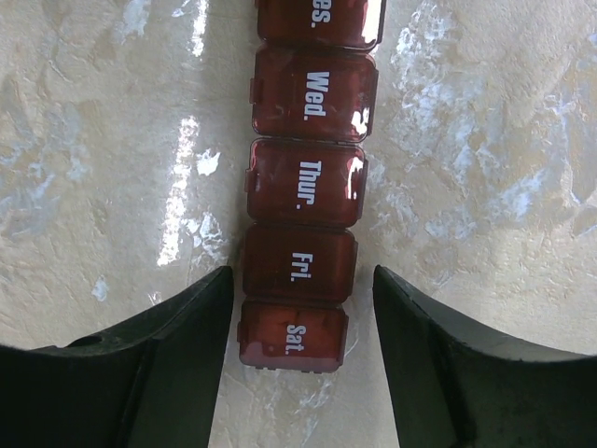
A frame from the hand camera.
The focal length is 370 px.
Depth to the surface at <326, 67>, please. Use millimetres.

118 mm

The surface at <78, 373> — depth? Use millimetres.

48 mm

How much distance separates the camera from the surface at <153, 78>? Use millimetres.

139 mm

